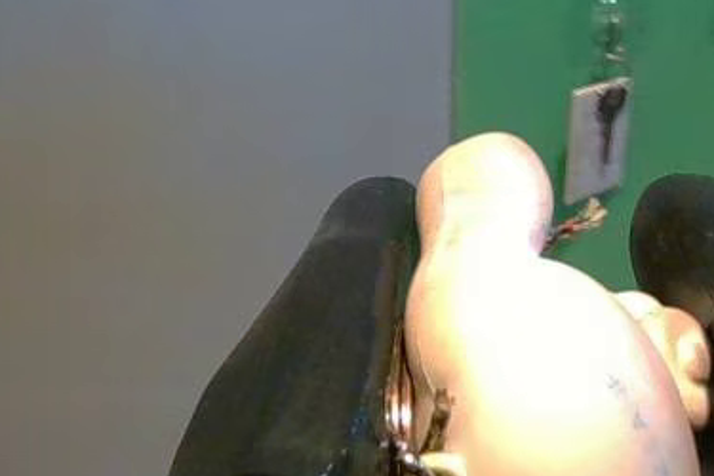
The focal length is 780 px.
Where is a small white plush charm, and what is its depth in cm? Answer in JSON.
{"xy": [570, 381], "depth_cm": 6.1}
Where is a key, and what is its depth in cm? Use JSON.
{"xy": [612, 98], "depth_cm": 50.0}
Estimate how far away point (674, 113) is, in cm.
51.9
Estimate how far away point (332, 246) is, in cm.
7.9
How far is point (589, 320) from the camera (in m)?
0.07
